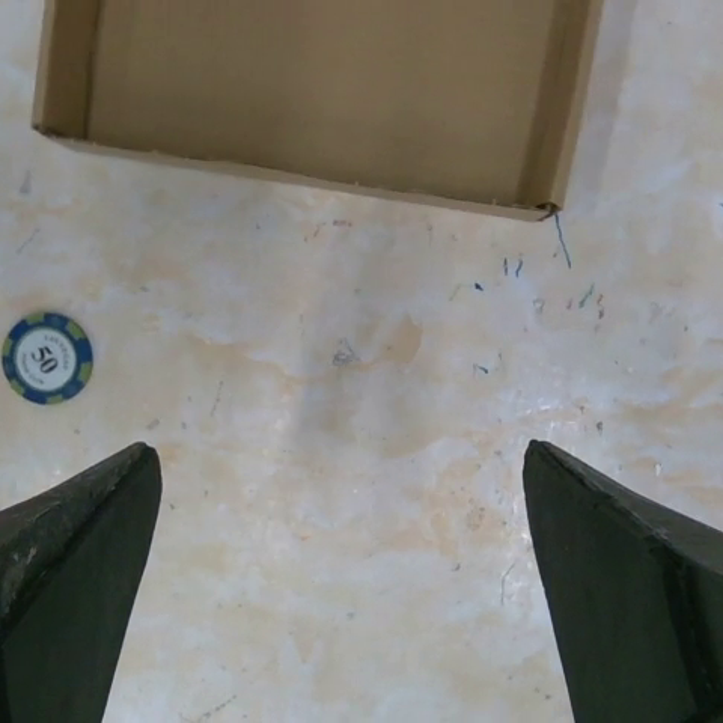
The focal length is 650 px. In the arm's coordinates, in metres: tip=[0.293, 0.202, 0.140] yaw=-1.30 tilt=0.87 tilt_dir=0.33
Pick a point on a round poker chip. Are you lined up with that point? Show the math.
Round poker chip: at (45, 342)
Where the gripper would land, going straight down: (367, 413)
Offset right in the image ≈ -0.139 m
Offset up in the image ≈ 0.029 m
Image right, in the arm's axes = (cos(yaw), sin(yaw)) = (cos(-1.30), sin(-1.30)) = (0.267, -0.964)
Image up, in the arm's axes = (-sin(yaw), cos(yaw)) = (0.964, 0.267)
Move = offset right × image right + offset up × image up = -0.139 × (0.267, -0.964) + 0.029 × (0.964, 0.267) = (-0.009, 0.142) m
Target = tip + move = (0.293, 0.202) + (-0.009, 0.142) = (0.284, 0.344) m
Length of the move = √((-0.009)² + 0.142²) = 0.142 m
Lined up (within 0.02 m)? 0.142 ≥ 0.02, so no
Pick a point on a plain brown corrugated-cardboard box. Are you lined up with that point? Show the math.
Plain brown corrugated-cardboard box: at (396, 98)
Where the gripper would land, going straight down: (367, 413)
Offset right in the image ≈ 0.011 m
Offset up in the image ≈ 0.129 m
Image right, in the arm's axes = (cos(yaw), sin(yaw)) = (cos(-1.30), sin(-1.30)) = (0.267, -0.964)
Image up, in the arm's axes = (-sin(yaw), cos(yaw)) = (0.964, 0.267)
Move = offset right × image right + offset up × image up = 0.011 × (0.267, -0.964) + 0.129 × (0.964, 0.267) = (0.127, 0.024) m
Target = tip + move = (0.293, 0.202) + (0.127, 0.024) = (0.420, 0.226) m
Length of the move = √(0.127² + 0.024²) = 0.129 m
Lined up (within 0.02 m)? 0.129 ≥ 0.02, so no
